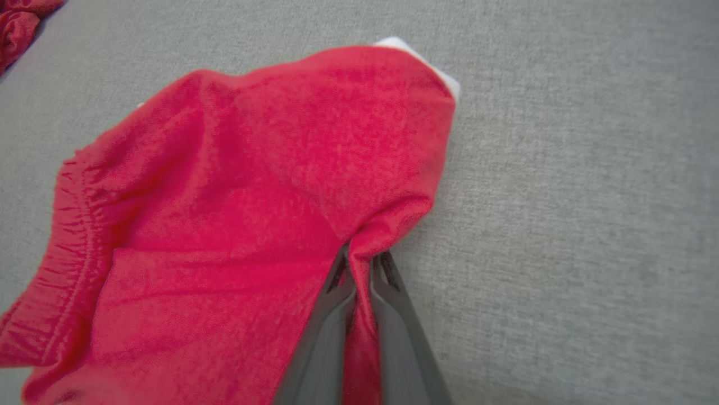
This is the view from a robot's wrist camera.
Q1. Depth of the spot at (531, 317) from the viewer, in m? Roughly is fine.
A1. 0.09 m

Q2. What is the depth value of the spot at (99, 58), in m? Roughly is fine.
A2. 0.20 m

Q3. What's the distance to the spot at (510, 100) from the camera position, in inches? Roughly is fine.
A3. 4 in

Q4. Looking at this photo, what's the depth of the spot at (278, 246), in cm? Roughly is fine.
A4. 10 cm

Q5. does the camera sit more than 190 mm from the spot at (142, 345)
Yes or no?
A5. no

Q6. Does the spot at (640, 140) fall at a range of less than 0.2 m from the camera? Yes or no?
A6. yes

